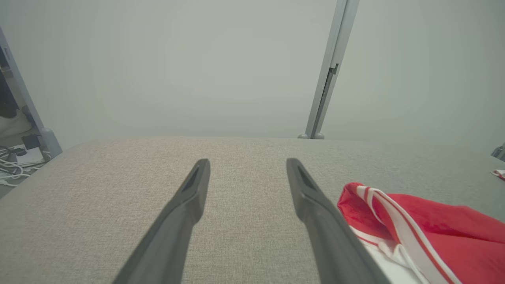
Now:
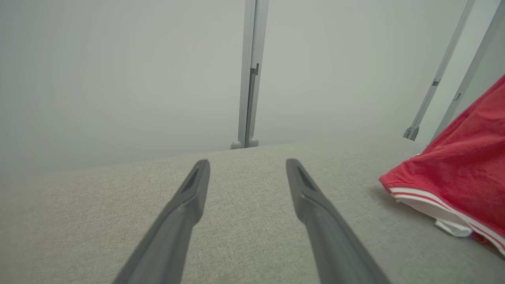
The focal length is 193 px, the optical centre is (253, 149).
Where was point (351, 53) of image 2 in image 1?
[440, 58]
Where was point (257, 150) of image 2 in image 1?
[331, 141]
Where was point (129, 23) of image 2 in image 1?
[236, 26]
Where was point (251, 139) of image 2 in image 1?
[318, 134]
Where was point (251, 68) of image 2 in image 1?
[330, 67]
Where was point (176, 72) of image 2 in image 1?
[265, 68]
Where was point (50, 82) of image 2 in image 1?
[173, 69]
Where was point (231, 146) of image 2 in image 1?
[298, 138]
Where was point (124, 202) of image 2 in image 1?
[236, 160]
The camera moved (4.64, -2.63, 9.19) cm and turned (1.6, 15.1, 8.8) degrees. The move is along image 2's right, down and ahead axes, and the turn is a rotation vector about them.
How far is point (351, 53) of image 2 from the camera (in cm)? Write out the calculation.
In image 1: (440, 58)
Lens distortion: too large to triangulate
Depth ≈ 72.0 cm
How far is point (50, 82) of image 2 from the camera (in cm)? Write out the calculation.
In image 1: (173, 69)
Lens distortion: too large to triangulate
Depth ≈ 43.6 cm
